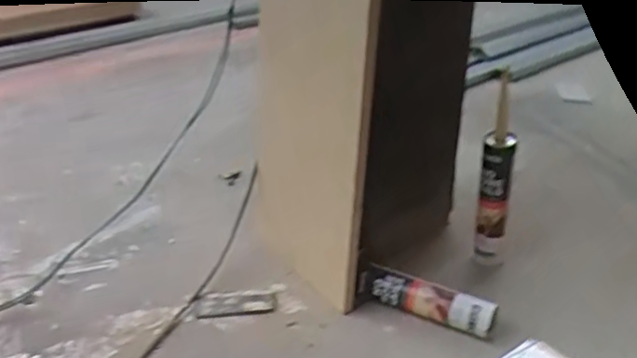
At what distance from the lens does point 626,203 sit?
1.06 m

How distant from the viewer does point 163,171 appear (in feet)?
3.70

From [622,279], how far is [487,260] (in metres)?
0.19

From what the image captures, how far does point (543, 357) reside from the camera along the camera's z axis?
0.52m

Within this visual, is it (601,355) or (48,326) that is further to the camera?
(48,326)

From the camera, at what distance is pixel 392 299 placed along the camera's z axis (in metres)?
0.88

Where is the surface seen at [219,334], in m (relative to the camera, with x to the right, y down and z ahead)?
(-0.137, 0.214, 0.868)

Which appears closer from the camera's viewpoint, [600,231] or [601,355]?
[601,355]

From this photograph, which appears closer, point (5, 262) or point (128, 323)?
point (128, 323)

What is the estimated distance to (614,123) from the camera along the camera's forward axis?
1288 mm

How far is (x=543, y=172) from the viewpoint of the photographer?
116.4cm

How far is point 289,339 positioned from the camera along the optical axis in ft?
2.79

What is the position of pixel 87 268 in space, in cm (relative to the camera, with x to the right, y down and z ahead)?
(-37.1, 14.2, 100.6)

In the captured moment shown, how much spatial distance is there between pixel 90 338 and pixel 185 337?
0.421 ft

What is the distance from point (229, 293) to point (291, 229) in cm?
13.4

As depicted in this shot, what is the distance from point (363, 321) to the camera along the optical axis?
2.863ft

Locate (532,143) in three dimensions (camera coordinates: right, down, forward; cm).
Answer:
(45.7, -7.7, 134.4)

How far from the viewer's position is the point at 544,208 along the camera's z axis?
107.5cm

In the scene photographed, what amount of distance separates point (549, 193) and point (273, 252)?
50.7cm

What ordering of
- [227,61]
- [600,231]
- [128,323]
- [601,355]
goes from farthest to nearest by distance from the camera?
1. [227,61]
2. [600,231]
3. [128,323]
4. [601,355]

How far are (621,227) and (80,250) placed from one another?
2.854ft

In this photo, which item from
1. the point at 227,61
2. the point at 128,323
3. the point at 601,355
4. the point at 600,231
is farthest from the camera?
the point at 227,61

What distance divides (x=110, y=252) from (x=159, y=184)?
14.8cm
